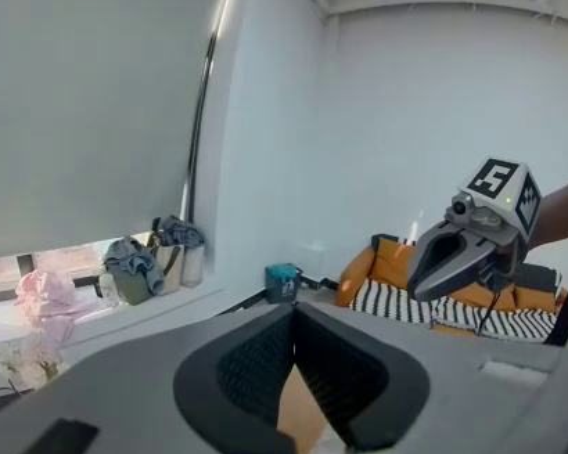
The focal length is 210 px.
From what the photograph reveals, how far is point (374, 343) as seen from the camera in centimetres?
7.0

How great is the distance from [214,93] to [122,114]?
532mm

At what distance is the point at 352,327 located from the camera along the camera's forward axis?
0.086m

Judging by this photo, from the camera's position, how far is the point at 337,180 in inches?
70.40

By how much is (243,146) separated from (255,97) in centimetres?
33.2

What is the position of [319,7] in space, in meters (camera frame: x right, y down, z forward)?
(0.321, -2.115, 1.356)

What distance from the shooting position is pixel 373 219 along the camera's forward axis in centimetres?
168.3

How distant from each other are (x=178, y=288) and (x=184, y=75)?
4.015 feet

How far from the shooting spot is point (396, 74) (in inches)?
52.48

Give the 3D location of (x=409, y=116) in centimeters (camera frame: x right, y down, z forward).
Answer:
(101.6, -86.9, 137.3)

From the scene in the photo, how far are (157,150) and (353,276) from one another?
4.440ft

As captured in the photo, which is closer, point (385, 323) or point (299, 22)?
point (385, 323)

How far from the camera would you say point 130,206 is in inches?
39.26

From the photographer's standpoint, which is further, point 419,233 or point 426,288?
point 419,233

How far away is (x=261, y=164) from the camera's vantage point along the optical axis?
4.429 feet

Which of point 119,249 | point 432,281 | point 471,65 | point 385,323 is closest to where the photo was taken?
point 385,323

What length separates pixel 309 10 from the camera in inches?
50.49

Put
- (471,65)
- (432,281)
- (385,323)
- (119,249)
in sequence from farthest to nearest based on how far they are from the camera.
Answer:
1. (471,65)
2. (119,249)
3. (432,281)
4. (385,323)

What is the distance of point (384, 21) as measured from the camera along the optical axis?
1.248 meters

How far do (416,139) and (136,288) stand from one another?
2057 mm

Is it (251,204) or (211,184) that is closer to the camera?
(211,184)

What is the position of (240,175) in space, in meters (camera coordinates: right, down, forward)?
(-0.268, -0.312, 1.233)

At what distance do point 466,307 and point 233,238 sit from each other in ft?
5.114
